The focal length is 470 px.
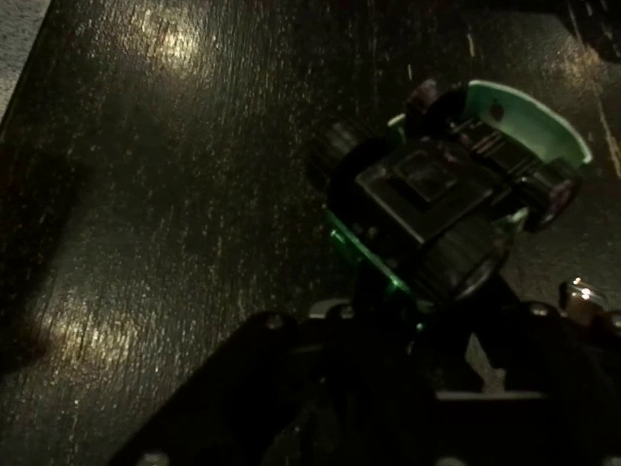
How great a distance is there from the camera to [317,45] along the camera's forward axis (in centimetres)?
22.9

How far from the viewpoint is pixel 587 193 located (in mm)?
196

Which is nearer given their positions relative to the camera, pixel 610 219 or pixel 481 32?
pixel 610 219

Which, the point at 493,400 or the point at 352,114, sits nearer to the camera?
the point at 493,400

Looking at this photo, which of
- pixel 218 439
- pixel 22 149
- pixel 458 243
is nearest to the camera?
pixel 218 439

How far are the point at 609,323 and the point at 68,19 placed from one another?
0.254 meters

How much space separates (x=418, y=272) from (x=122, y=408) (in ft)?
0.349

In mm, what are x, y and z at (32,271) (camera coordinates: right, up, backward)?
(-99, -14, -176)

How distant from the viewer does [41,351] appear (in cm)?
16.4

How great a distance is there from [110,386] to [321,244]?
87 mm

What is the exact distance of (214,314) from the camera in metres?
0.170

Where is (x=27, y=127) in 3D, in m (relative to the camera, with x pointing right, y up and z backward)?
(-0.117, 0.044, -0.204)

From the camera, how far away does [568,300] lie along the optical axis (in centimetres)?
17.4

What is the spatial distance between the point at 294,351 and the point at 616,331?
78 millimetres

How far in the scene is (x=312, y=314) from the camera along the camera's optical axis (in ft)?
0.439

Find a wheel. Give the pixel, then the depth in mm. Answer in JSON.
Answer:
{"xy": [459, 258], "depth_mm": 112}

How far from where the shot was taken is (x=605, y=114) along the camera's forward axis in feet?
0.707

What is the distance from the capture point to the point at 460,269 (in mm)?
111
